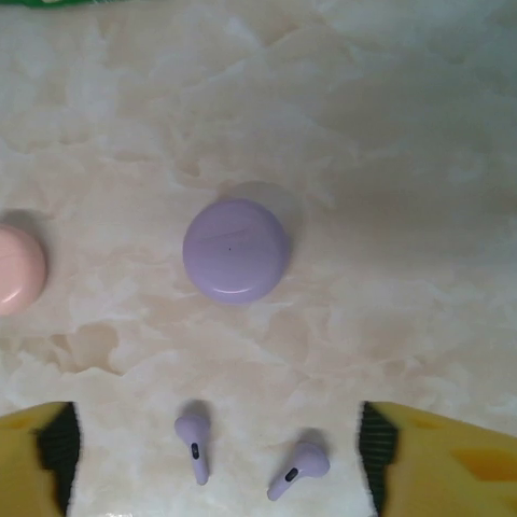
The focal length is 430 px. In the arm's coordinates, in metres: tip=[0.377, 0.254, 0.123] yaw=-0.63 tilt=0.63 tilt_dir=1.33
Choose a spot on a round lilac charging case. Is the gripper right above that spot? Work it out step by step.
Round lilac charging case: pixel (235, 241)
Going straight down, the gripper lands at: (282, 366)
Offset right in the picture ≈ -0.018 m
Offset up in the picture ≈ 0.056 m
Picture right, in the arm's axes = (cos(yaw), sin(yaw)) = (cos(-0.63), sin(-0.63)) = (0.808, -0.589)
Picture up, in the arm's axes = (-sin(yaw), cos(yaw)) = (0.589, 0.808)
Move = offset right × picture right + offset up × picture up = -0.018 × (0.808, -0.589) + 0.056 × (0.589, 0.808) = (0.018, 0.056) m
New position = tip + move = (0.377, 0.254) + (0.018, 0.056) = (0.395, 0.310) m
Distance to move = √(0.018² + 0.056²) = 0.059 m
Lined up (within 0.02 m)? 0.059 ≥ 0.02, so no
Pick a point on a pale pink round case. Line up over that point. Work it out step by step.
Pale pink round case: pixel (3, 259)
Going straight down, the gripper lands at: (282, 366)
Offset right in the picture ≈ -0.140 m
Offset up in the picture ≈ 0.054 m
Picture right, in the arm's axes = (cos(yaw), sin(yaw)) = (cos(-0.63), sin(-0.63)) = (0.808, -0.589)
Picture up, in the arm's axes = (-sin(yaw), cos(yaw)) = (0.589, 0.808)
Move = offset right × picture right + offset up × picture up = -0.140 × (0.808, -0.589) + 0.054 × (0.589, 0.808) = (-0.081, 0.126) m
New position = tip + move = (0.377, 0.254) + (-0.081, 0.126) = (0.296, 0.380) m
Distance to move = √((-0.081)² + 0.126²) = 0.150 m
Lined up before the move (within 0.02 m)? 0.150 ≥ 0.02, so no
